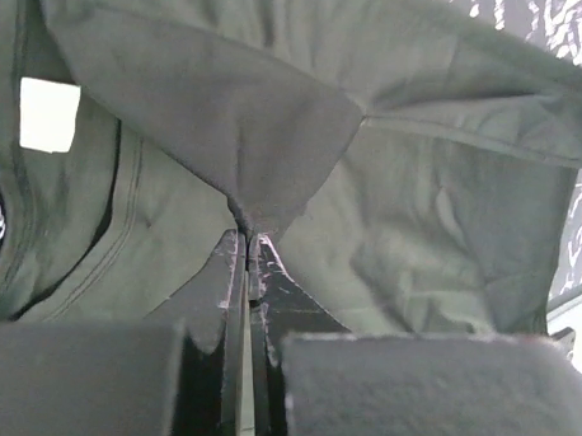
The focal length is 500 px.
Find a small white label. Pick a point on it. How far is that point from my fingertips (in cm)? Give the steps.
Where the fingertips would meet: at (248, 243), depth ~ 14.9 cm
Small white label: at (51, 103), depth ~ 23.1 cm
Ahead = object depth - fingertip depth = 23.1 - 14.9 = 8.2 cm
Right of the fingertips ~ -9.3 cm
Down from the fingertips ~ -5.4 cm
Straight-line distance = sqrt(ahead**2 + right**2 + down**2) = sqrt(8.2**2 + (-9.3)**2 + (-5.4)**2) = 13.5 cm
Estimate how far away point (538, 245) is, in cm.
53.6
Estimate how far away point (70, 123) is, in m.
0.238
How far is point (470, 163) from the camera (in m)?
0.433
